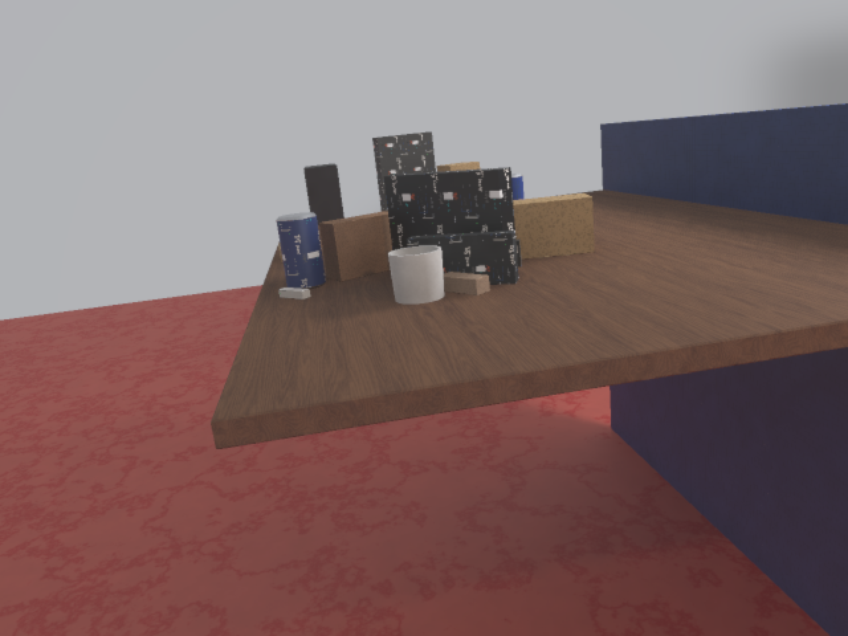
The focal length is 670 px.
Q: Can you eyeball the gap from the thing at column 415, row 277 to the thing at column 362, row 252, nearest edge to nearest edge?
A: 15.1cm
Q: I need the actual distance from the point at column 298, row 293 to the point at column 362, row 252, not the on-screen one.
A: 16.6cm
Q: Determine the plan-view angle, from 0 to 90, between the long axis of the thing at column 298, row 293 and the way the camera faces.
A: 50 deg
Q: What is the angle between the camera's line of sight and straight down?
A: 75 deg
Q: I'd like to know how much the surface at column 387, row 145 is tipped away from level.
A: 90 deg
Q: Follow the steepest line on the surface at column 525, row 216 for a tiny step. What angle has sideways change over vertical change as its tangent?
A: 0 deg
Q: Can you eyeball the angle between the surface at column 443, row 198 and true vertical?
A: 0 deg
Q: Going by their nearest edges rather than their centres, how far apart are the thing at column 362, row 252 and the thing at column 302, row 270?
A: 1.9cm
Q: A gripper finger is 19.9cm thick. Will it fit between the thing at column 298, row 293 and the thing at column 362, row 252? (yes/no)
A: no
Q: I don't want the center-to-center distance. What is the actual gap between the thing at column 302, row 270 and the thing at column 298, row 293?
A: 2.6cm
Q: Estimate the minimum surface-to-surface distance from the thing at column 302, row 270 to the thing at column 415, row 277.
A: 16.3cm
